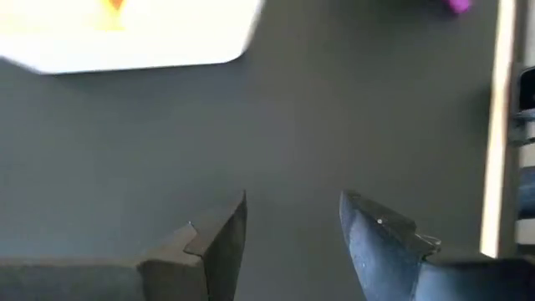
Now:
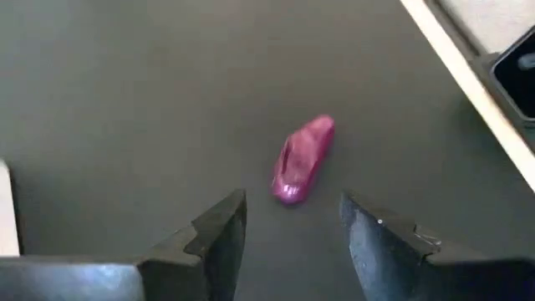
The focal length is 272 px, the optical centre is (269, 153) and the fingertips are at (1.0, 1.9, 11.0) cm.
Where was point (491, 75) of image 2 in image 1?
[517, 79]
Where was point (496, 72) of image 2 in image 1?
[522, 78]
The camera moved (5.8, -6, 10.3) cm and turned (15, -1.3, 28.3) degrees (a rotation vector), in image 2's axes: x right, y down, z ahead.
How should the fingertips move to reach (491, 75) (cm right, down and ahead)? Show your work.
In image 1: (517, 79)
Lens distortion: small, but the shift is too small to rely on once the turn is undone
Depth ~ 16.6 cm
Right of the camera ~ 13.7 cm
Down from the camera ~ -4.8 cm
Offset = (right, down, depth) - fingertips = (13.7, -4.8, 16.6) - (1.0, 1.9, 11.0) = (12.7, -6.7, 5.6) cm
If I closed now, would that point be between the fingertips? no
